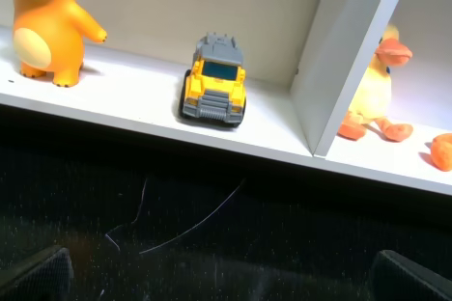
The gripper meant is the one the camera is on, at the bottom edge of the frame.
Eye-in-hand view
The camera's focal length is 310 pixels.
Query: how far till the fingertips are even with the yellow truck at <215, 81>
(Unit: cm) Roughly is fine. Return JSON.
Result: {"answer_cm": 23}
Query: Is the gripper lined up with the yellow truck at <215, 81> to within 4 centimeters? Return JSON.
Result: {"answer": true}
